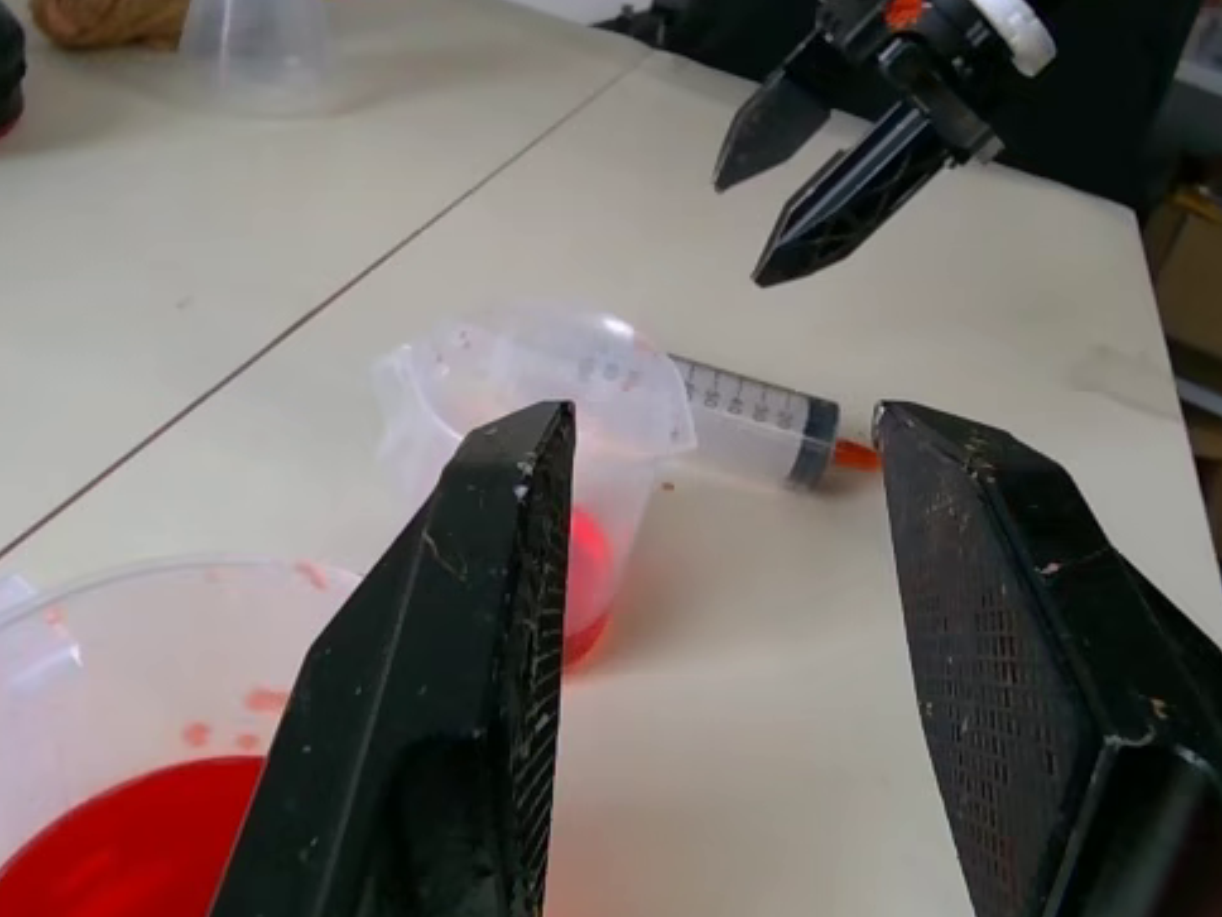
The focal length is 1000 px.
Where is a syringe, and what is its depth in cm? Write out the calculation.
Pixel: (766, 433)
Edge pixels: (756, 478), (782, 388)
Size in pixels = sqrt((782 - 756)**2 + (478 - 388)**2) = 94 px
Physical size ~ 3.7 cm
Distance = focal length * physical size / size in pixels = 1000 * 3.7 / 94 = 39.4 cm
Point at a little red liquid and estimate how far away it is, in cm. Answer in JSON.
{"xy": [132, 842], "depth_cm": 18.2}
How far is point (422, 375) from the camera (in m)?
0.285
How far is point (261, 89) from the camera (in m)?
0.539
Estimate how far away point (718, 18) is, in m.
0.791
